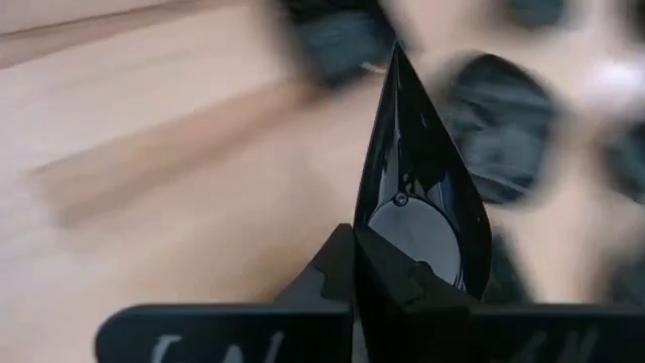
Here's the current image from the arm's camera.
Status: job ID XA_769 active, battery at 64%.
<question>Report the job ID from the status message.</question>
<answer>The job ID is XA_769.</answer>
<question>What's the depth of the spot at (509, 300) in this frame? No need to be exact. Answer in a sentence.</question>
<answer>Relative to the camera, the spot at (509, 300) sits at a depth of 20 centimetres.</answer>
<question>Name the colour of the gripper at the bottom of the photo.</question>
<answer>The gripper is black.</answer>
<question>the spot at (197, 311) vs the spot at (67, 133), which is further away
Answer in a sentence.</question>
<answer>Given the spot at (197, 311) and the spot at (67, 133), the farther one from the lens is the spot at (67, 133).</answer>
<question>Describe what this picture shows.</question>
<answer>A black gripper is in front of a shiny, pointed dark object, with several blurry dark items on a pale wooden-looking surface behind.</answer>
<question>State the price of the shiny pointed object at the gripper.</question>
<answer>Can't tell from the photo.</answer>
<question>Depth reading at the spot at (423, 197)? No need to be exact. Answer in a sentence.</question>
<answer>From the look of it, the spot at (423, 197) is 11 centimetres from the camera.</answer>
